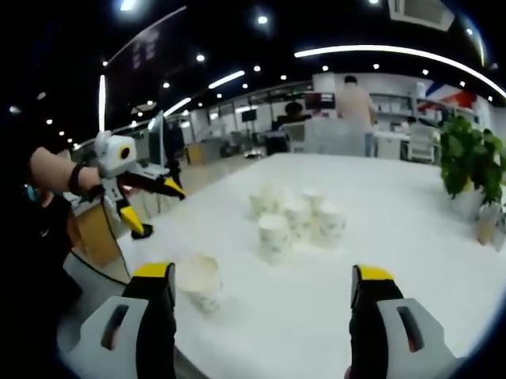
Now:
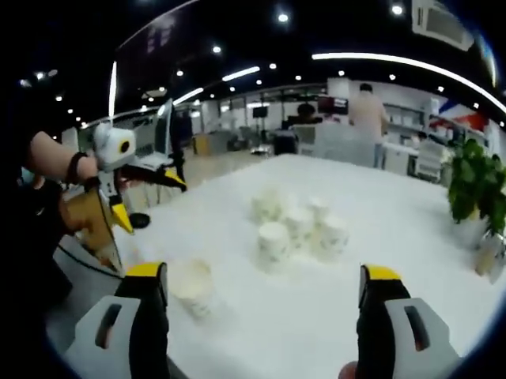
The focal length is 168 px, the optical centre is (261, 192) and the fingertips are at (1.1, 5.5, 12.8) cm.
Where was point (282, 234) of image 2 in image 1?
[282, 224]
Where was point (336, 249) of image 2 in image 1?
[334, 234]
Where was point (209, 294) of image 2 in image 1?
[216, 287]
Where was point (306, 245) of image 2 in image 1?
[306, 233]
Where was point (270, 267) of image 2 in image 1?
[273, 257]
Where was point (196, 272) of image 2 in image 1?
[203, 267]
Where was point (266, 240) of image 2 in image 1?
[266, 230]
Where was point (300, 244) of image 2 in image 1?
[299, 233]
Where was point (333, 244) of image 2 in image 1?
[331, 228]
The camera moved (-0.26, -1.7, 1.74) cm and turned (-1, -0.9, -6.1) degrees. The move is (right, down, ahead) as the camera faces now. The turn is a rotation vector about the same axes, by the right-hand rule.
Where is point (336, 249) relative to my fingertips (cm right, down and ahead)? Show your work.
Same point in image 1: (334, 234)
Lens distortion: too large to triangulate
Depth by eye ≈ 28.5 cm
Right of the camera ≈ 14.3 cm
Down from the camera ≈ 11.0 cm
From the fingertips = (right, down, depth) − fingertips = (14.3, 11.0, 28.5) − (1.1, 5.5, 12.8) = (13.2, 5.5, 15.7) cm
Between the fingers? no
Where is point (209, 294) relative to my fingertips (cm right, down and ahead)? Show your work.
Same point in image 1: (216, 287)
Lens distortion: too large to triangulate
Depth by eye ≈ 17.9 cm
Right of the camera ≈ -6.7 cm
Down from the camera ≈ 13.1 cm
From the fingertips = (right, down, depth) − fingertips = (-6.7, 13.1, 17.9) − (1.1, 5.5, 12.8) = (-7.8, 7.6, 5.1) cm
Between the fingers? no
